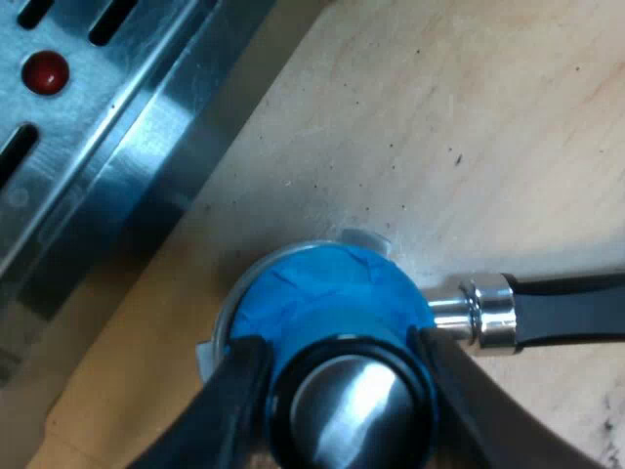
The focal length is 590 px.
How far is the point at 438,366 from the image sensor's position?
0.099 m

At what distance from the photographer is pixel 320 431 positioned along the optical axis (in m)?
0.085

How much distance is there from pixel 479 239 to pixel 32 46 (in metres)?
0.147

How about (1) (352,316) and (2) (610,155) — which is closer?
(1) (352,316)

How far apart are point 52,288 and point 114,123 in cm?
4.2

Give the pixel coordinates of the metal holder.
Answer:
[220,322]

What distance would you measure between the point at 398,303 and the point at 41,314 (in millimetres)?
84

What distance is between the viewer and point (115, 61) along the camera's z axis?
143 millimetres

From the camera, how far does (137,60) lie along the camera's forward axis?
14.4 cm

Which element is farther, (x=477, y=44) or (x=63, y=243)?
(x=477, y=44)

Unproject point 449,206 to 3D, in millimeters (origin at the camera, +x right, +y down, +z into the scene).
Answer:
(45, -15, 207)

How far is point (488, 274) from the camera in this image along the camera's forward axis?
0.207 m

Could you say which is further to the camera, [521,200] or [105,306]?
[521,200]

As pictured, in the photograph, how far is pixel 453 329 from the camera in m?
0.183

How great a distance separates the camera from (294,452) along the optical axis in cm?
8.5

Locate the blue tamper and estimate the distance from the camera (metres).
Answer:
(322, 293), 0.132 metres

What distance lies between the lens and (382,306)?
13.2cm

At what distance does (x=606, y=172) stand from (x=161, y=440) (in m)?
0.189

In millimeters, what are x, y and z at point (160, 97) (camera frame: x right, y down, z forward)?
(-39, -37, 145)
